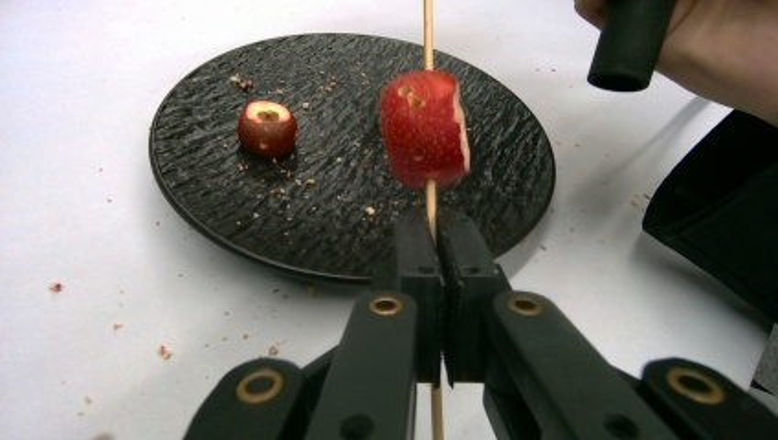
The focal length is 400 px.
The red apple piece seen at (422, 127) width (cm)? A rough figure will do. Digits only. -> 2
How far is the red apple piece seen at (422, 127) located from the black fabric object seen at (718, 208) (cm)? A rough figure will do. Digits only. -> 14
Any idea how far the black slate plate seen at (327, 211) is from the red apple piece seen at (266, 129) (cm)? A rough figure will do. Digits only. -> 5
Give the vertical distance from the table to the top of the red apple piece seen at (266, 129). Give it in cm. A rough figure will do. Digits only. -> 3
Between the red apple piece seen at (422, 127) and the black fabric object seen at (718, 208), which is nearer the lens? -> red apple piece
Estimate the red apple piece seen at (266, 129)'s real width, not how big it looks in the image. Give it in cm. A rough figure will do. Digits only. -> 3
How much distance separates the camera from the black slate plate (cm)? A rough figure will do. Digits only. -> 18
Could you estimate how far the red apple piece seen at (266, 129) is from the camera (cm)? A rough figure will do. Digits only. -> 19
